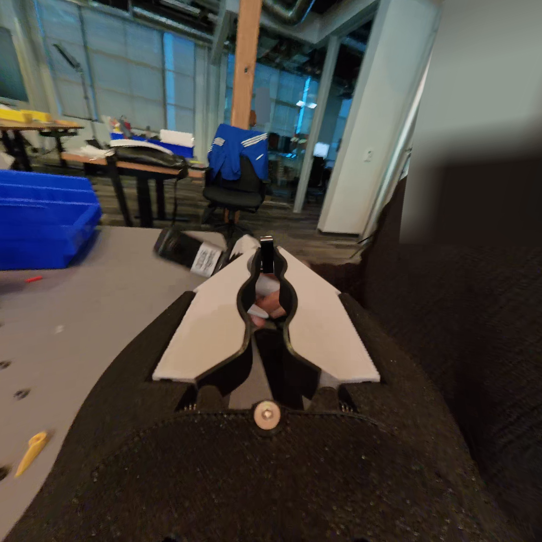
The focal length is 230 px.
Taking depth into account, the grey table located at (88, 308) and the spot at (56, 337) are 0.05 m apart.
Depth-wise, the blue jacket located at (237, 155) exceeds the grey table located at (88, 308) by 1.85 m.
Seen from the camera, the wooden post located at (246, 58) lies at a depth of 2.19 m.
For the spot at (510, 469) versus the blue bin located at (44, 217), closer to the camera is the spot at (510, 469).
